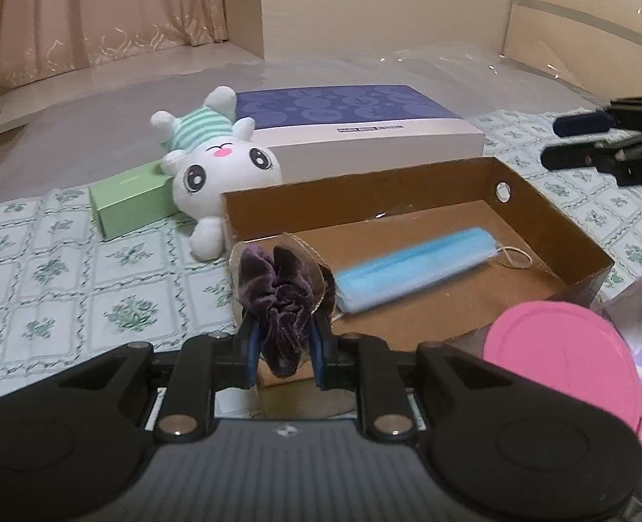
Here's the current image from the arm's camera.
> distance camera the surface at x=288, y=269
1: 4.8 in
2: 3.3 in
1
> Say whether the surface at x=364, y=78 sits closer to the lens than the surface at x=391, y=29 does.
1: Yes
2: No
1
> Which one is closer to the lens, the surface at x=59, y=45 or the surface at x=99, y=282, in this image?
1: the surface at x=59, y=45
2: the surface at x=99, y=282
2
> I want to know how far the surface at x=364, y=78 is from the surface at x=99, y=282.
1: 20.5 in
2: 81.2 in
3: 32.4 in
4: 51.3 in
3
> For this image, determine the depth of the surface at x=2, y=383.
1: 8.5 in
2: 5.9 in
1
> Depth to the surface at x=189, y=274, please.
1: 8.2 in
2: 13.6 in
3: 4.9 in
2
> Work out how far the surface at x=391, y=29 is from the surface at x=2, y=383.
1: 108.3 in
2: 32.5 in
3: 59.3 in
3
